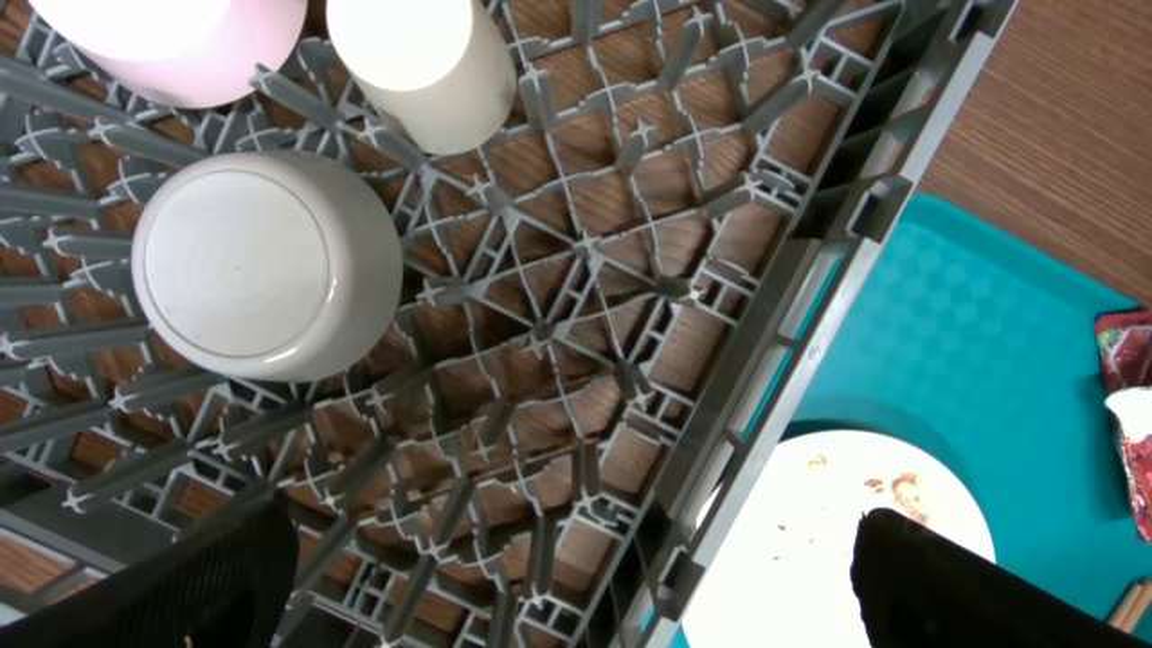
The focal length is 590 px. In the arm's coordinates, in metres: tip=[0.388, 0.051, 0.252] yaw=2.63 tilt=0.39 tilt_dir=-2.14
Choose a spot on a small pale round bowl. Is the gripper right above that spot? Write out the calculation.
Small pale round bowl: pixel (265, 243)
Where the gripper would land: (564, 353)
Gap right in the image: about -0.129 m
Gap up in the image: about 0.056 m
Image right, in the arm's axes = (cos(yaw), sin(yaw)) = (cos(2.63), sin(2.63)) = (-0.872, 0.490)
Image up, in the arm's axes = (-sin(yaw), cos(yaw)) = (-0.490, -0.872)
Move = gap right * image right + gap up * image up = -0.129 * (-0.872, 0.490) + 0.056 * (-0.490, -0.872) = (0.085, -0.112) m
New position = tip + move = (0.388, 0.051) + (0.085, -0.112) = (0.473, -0.061) m
Length of the move = sqrt(0.085^2 + (-0.112)^2) = 0.141 m
Lined up (within 0.02 m)? 0.141 >= 0.02, so no
